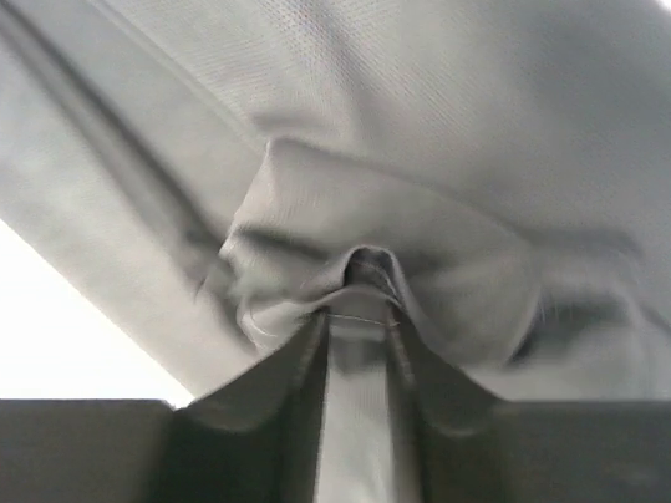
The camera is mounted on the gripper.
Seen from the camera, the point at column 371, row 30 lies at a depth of 14.1 cm.
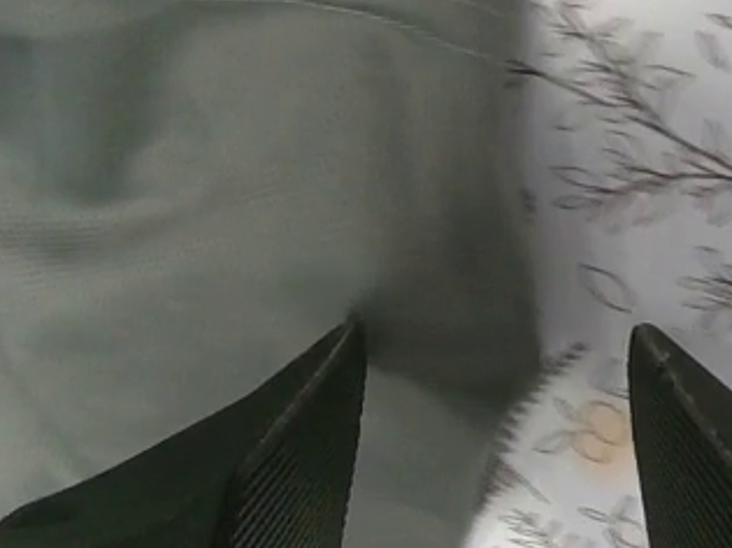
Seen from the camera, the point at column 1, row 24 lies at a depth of 15.2 cm.
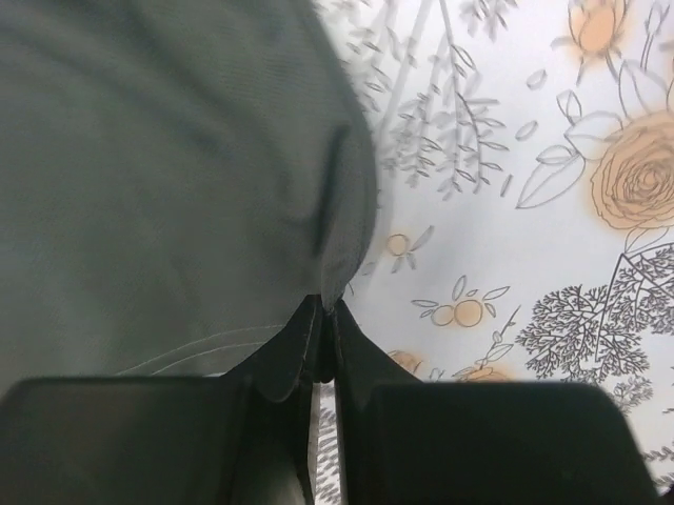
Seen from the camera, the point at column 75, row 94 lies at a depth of 13.4 cm.
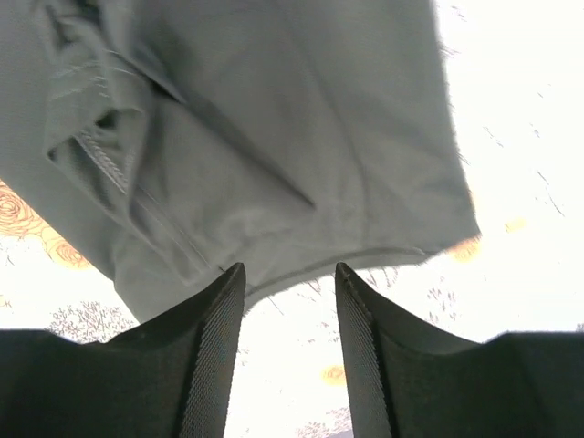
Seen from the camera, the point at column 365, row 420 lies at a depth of 8.7 cm.
